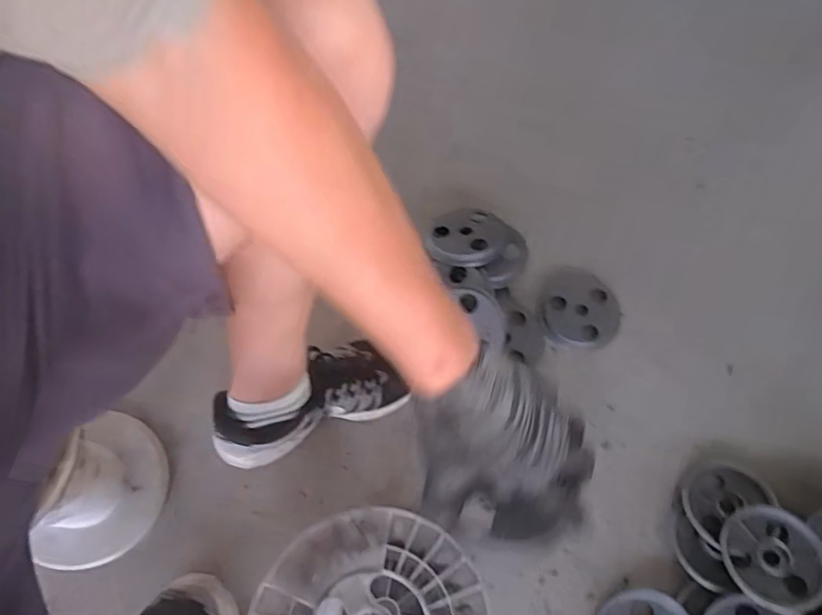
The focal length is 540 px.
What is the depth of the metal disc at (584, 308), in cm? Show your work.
Edge pixels: (536, 308), (621, 308)
Real size ≈ 12.6 cm
Apparent size = 621 - 536 = 85 px
Distance = focal length · real size / apparent size = 540 · 12.6 / 85 = 80.0 cm
